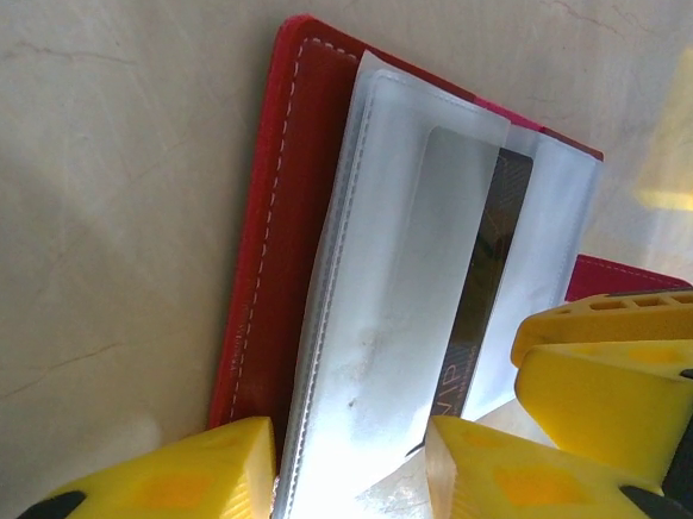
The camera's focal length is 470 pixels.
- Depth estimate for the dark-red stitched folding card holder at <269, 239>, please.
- 0.079 meters.
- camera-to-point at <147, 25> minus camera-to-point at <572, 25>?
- Looks like -0.084 meters.
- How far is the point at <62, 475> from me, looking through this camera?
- Its depth is about 0.071 meters.
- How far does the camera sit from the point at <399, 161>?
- The point at <399, 161> sits about 0.086 meters away.
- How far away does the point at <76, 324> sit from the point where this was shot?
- That's 0.066 meters.
